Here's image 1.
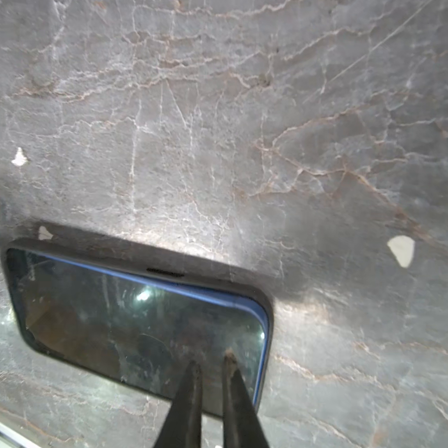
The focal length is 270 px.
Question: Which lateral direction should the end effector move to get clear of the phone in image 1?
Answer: Right

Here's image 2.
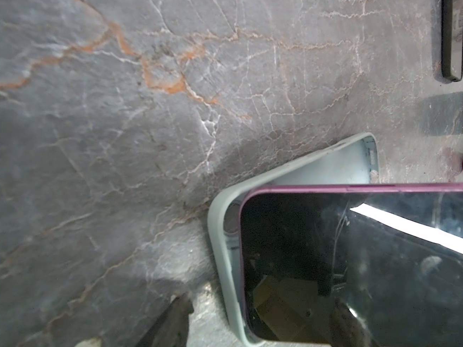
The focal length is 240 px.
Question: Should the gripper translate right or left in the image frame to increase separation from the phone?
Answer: Left

